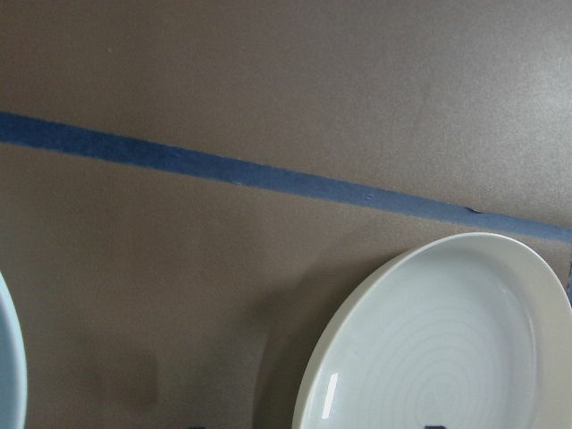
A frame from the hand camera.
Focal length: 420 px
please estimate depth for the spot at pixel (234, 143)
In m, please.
0.161 m.

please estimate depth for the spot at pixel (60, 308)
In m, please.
0.139 m.

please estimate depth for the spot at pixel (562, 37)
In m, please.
0.236 m.

